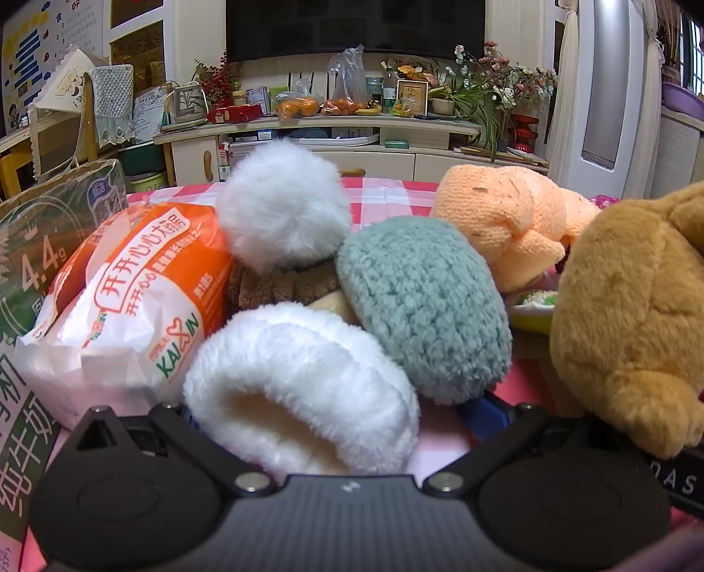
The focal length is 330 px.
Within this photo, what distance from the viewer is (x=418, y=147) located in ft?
3.738

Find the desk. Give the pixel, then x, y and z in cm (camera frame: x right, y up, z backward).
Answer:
(396, 193), at (5.3, 13.4, -36.2)

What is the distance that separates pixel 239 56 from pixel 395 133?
80.1 cm

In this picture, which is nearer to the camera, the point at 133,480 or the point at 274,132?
the point at 133,480

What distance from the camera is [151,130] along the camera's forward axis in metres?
1.222

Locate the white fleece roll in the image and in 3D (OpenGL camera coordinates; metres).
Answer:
[304,378], at (-0.012, -0.018, -0.086)

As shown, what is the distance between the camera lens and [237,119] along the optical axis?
1070mm

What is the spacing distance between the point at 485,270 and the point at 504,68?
149.9cm

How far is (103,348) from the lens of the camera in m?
0.084

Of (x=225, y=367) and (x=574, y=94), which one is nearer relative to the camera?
(x=225, y=367)

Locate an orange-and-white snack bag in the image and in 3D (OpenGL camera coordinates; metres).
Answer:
(128, 299), at (-0.077, 0.004, -0.096)

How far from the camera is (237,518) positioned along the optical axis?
0.049 meters

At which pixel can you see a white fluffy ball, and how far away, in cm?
(281, 203), 12.2 cm

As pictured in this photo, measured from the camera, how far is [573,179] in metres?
1.030

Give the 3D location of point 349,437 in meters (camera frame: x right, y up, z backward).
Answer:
(0.000, -0.035, -0.085)

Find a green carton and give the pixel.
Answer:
[48, 232]

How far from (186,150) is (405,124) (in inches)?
35.55

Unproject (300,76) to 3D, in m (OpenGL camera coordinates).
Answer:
(-0.220, 1.030, -1.172)

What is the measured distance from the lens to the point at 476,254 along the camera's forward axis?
4.74 inches

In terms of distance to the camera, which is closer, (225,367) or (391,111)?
(225,367)

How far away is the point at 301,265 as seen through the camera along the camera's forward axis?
140 mm

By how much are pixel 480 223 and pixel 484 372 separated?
65 mm
